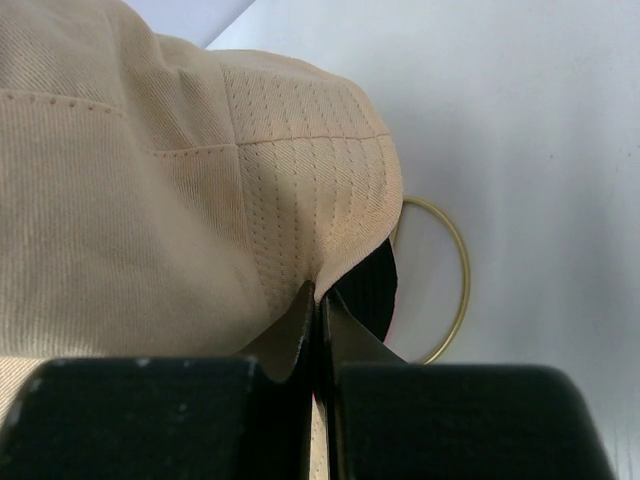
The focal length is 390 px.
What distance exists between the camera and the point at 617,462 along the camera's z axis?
0.186 metres

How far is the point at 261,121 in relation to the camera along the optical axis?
0.520 ft

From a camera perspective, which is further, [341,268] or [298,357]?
[341,268]

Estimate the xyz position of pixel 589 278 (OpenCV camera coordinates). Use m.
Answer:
(0.144, 0.019, 0.210)

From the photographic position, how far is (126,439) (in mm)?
31

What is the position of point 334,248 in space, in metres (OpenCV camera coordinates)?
(0.004, 0.002, 0.150)

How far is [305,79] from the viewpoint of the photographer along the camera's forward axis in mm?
166

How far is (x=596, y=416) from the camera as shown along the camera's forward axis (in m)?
0.195

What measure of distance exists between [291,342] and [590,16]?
0.916 ft

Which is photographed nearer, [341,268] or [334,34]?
[341,268]

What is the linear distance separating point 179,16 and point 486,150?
671mm

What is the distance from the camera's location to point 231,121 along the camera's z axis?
158mm

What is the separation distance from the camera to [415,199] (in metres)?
0.306

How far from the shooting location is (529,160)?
248 millimetres

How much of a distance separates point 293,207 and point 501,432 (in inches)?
5.17

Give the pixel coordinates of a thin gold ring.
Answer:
[452, 271]

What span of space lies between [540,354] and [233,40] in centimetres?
67.3
